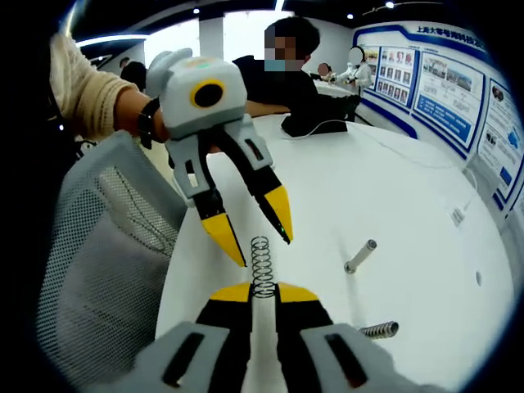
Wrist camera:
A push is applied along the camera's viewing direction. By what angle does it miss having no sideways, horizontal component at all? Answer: 46 degrees.
